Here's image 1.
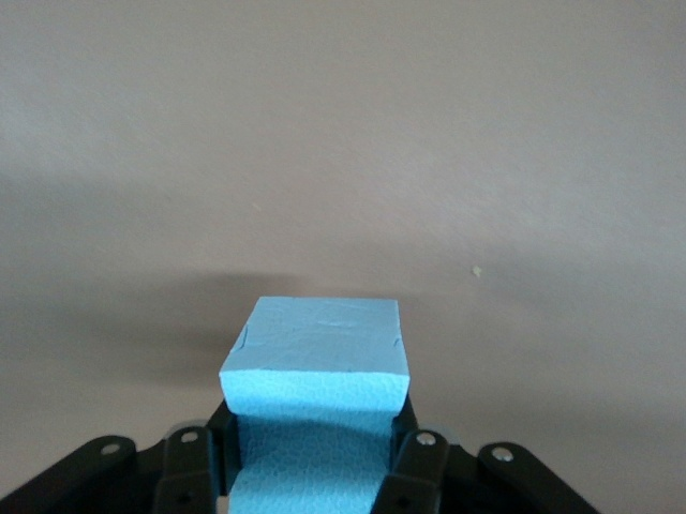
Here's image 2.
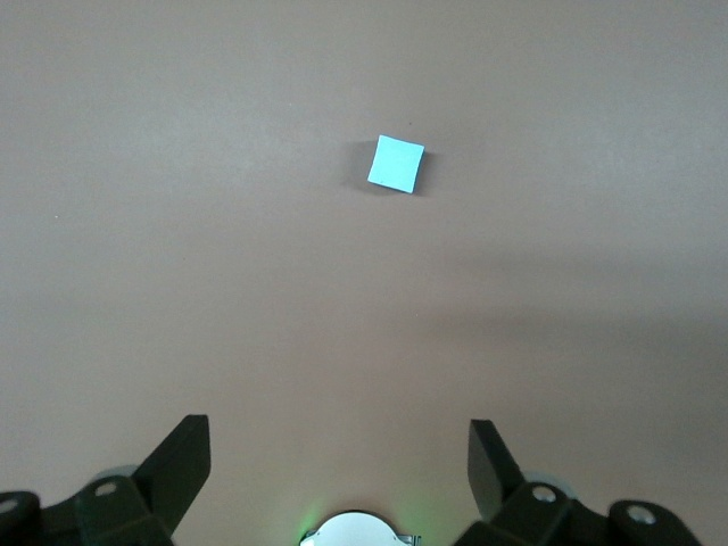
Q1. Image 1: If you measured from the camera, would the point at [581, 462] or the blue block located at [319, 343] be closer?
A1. blue block located at [319, 343]

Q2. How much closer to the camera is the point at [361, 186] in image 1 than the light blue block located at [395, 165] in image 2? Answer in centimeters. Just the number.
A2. 30.6

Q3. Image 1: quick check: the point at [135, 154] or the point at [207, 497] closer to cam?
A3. point at [207, 497]

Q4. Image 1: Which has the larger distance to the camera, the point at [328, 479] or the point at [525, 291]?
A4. point at [525, 291]

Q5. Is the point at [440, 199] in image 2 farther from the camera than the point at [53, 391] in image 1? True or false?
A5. True

